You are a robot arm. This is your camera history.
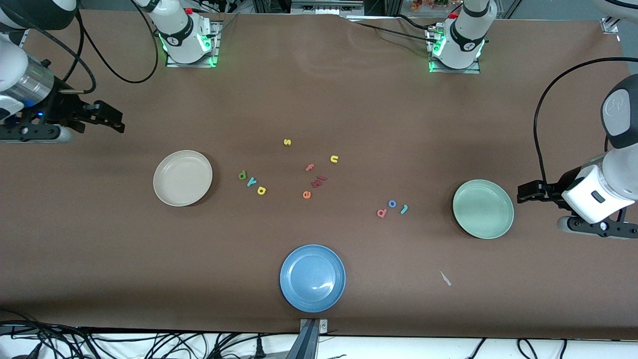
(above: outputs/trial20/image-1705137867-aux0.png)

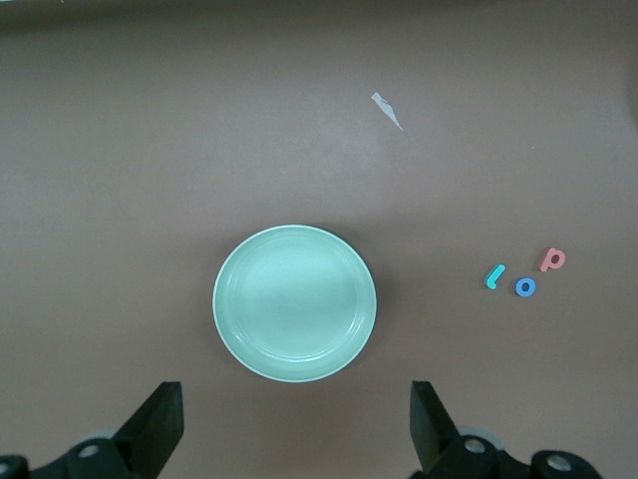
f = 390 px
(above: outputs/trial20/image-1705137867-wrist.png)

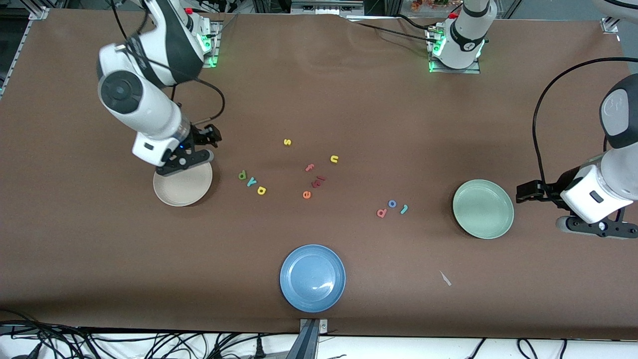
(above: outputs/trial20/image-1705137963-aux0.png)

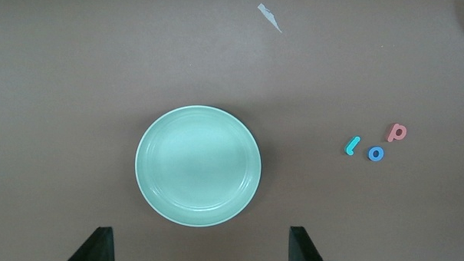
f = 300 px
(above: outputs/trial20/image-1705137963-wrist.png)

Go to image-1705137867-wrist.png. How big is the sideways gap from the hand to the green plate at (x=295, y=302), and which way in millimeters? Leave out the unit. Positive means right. -24
